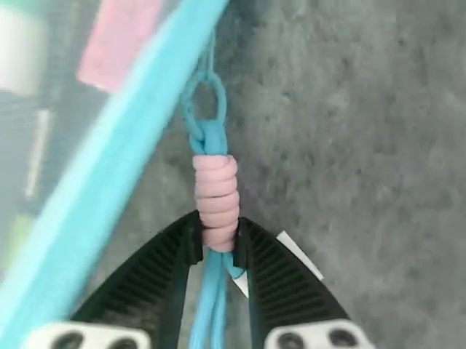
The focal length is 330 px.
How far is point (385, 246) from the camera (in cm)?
14.4
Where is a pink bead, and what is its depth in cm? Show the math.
Location: (216, 192)
Edges: (214, 156), (220, 251)
Size in the image = √((220 - 214)² + (251 - 156)²) = 95 px
Physical size ≈ 3.6 cm
Depth = focal length × physical size / size in the image = 330 × 3.6 / 95 = 12.5 cm
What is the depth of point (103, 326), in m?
0.076
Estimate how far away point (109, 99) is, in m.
0.122
